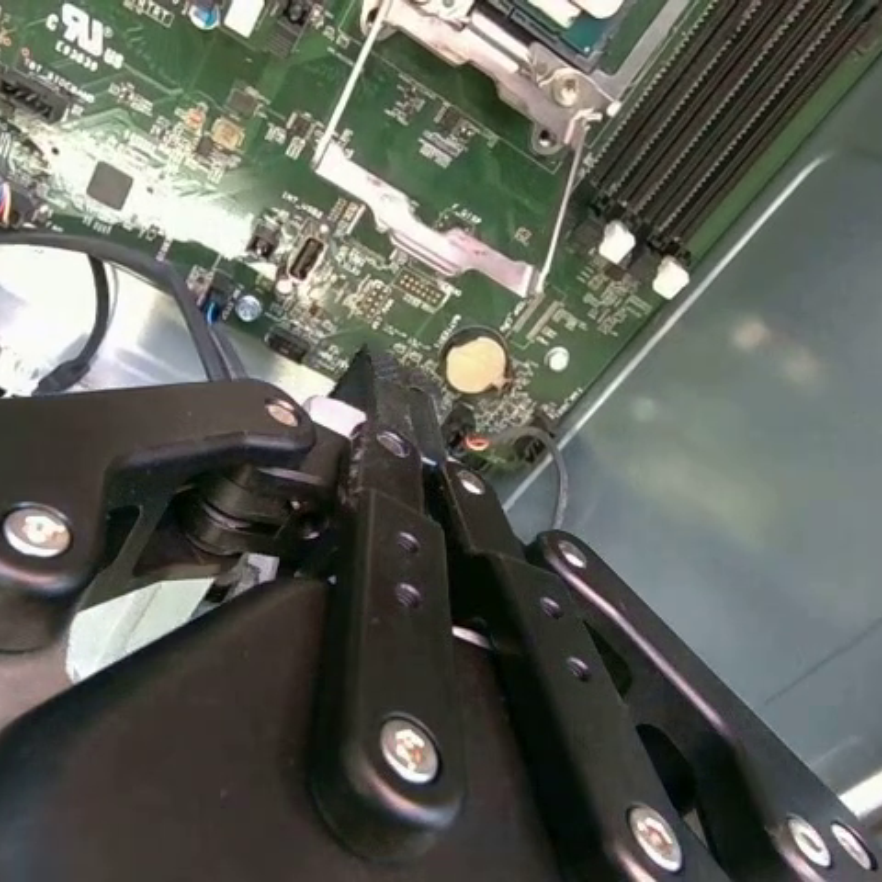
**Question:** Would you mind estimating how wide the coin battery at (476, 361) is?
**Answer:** About 2.1 cm.

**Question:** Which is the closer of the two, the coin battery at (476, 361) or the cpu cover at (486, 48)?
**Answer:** the cpu cover

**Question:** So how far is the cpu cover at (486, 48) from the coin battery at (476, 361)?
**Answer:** The distance is about 8.9 cm.

